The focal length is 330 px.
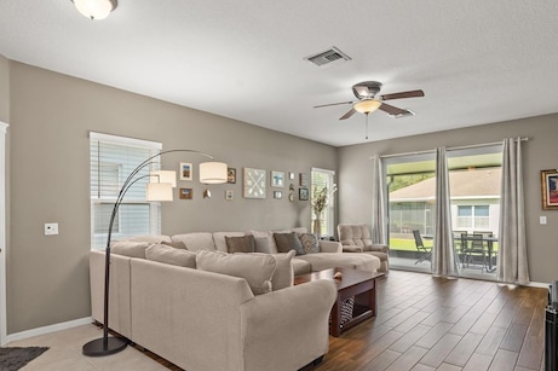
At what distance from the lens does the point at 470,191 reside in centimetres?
687

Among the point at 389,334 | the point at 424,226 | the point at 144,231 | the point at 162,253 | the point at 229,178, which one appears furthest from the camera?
the point at 424,226

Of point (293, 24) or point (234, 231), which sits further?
point (234, 231)

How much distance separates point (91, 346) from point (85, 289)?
3.12 ft

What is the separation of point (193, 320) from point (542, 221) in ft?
20.6

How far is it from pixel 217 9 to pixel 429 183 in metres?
6.09

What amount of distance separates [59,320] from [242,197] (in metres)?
3.34

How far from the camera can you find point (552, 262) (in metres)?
5.82

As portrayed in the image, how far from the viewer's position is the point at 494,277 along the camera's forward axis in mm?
6354

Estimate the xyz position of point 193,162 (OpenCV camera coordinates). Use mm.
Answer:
(-1368, -340, 5206)

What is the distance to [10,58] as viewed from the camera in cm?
344

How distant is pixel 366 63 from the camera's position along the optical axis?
3.82 meters

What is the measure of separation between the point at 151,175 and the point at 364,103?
109 inches

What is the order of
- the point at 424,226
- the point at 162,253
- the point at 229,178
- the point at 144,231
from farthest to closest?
the point at 424,226 → the point at 229,178 → the point at 144,231 → the point at 162,253

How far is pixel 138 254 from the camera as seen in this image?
3.33 meters

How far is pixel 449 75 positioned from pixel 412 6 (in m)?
1.76

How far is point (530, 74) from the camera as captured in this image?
4294 mm

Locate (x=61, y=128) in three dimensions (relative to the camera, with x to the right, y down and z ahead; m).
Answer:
(-2.53, -0.64, 3.77)

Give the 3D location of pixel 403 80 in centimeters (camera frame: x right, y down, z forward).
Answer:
(152, -127, 434)

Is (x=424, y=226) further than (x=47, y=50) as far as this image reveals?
Yes

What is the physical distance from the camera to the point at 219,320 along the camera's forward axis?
2204mm

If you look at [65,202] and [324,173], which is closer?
[65,202]

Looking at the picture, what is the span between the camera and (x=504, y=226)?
20.2 ft
